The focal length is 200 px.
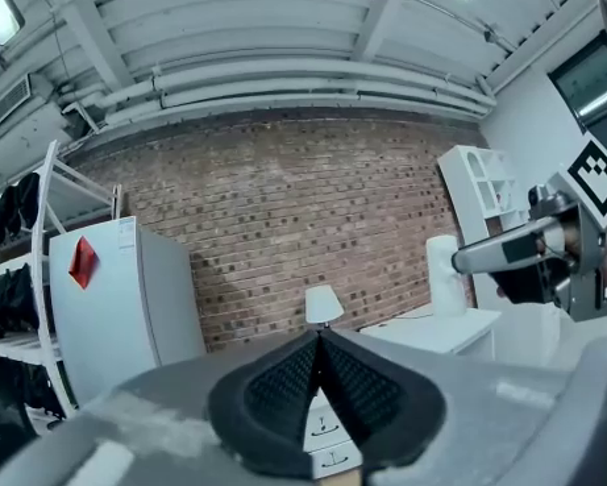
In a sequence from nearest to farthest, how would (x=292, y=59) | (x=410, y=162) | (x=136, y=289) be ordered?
(x=136, y=289) → (x=292, y=59) → (x=410, y=162)

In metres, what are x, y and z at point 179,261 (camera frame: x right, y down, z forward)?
(-0.657, 0.105, 0.966)

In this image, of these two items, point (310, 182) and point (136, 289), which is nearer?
point (136, 289)

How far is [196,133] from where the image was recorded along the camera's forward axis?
1.277 metres

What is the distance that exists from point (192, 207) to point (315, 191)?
834mm

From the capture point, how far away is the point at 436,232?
142.9 centimetres

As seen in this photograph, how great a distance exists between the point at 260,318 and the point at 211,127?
1.416m

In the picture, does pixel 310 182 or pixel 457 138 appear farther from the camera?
pixel 457 138

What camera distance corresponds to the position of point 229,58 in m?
1.127

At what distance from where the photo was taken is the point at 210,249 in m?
1.193

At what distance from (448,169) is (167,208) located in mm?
2183

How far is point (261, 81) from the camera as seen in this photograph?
1.112m

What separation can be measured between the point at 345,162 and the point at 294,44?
104.7 centimetres

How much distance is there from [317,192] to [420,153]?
107.5 cm

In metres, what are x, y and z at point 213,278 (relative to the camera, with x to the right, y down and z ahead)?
(-0.554, 0.225, 1.174)

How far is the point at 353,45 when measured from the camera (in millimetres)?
1153

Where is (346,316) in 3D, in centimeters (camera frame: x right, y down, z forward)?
(28.1, 48.6, 125.1)

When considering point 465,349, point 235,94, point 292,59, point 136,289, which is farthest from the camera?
point 235,94

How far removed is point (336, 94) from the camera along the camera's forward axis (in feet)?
4.239

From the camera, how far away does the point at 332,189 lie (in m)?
1.354

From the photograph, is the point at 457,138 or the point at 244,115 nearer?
the point at 244,115

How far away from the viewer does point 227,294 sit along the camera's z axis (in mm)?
1174

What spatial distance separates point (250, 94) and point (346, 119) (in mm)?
799
